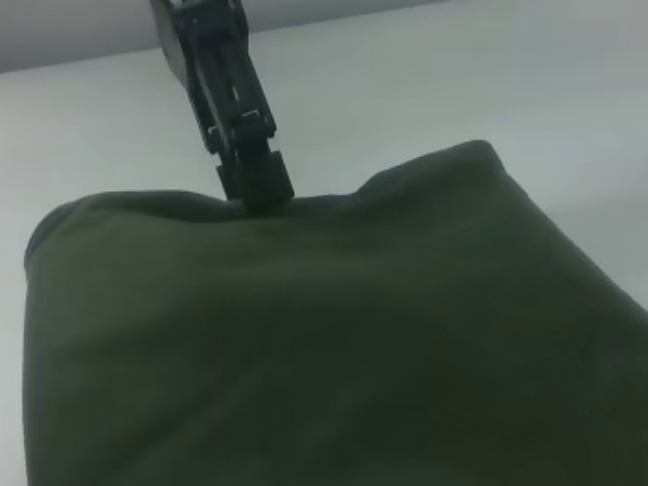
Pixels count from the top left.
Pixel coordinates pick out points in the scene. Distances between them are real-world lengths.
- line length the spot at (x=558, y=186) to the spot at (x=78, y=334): 23 centimetres
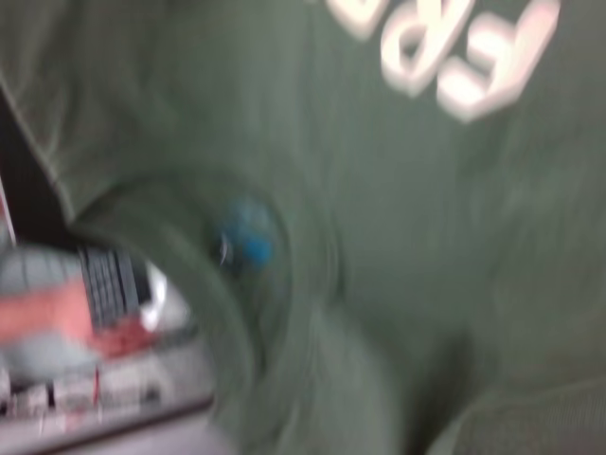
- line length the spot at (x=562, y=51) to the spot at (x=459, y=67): 4 centimetres
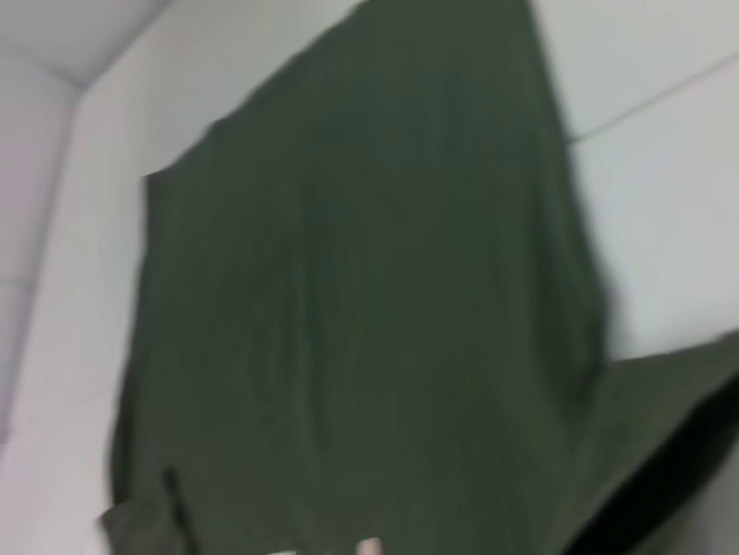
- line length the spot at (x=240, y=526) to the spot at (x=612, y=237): 33 centimetres
